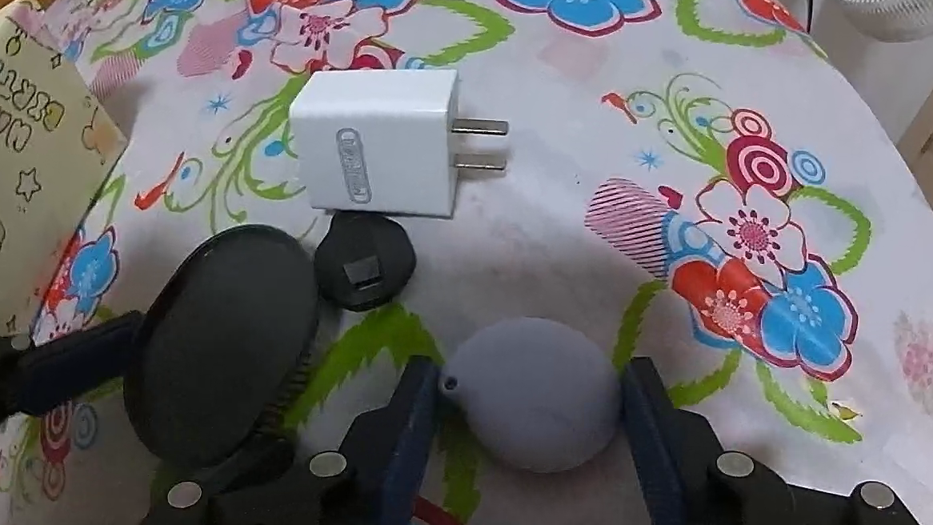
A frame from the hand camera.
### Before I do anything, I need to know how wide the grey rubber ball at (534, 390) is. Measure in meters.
0.036

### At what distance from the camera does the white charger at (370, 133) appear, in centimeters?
12.4

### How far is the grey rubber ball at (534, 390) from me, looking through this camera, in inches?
4.4

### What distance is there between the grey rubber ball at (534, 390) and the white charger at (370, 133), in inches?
3.1

